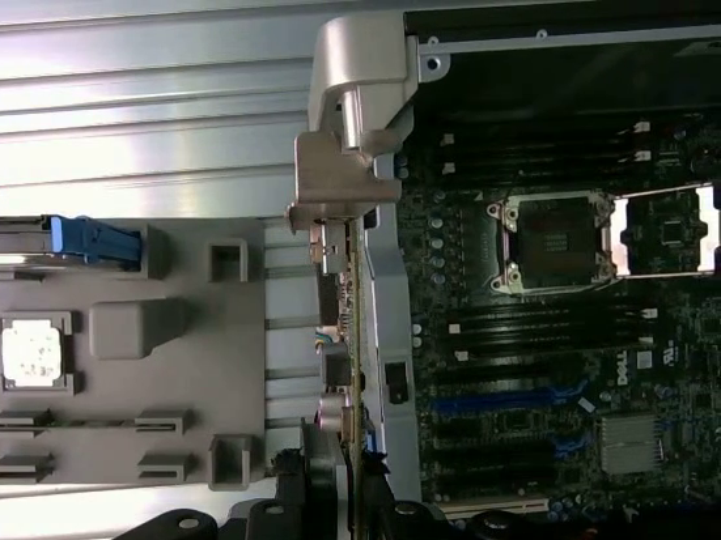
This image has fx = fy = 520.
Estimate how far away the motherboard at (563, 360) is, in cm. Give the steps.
Real size ≈ 30.5 cm
Endpoints: (558, 121), (567, 520)
Apparent size = sqrt((567 - 558)^2 + (520 - 121)^2) = 399 px
Distance = focal length * real size / apparent size = 520 * 30.5 / 399 = 39.7 cm
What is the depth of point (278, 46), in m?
0.390
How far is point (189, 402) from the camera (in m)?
0.405
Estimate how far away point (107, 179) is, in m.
0.398
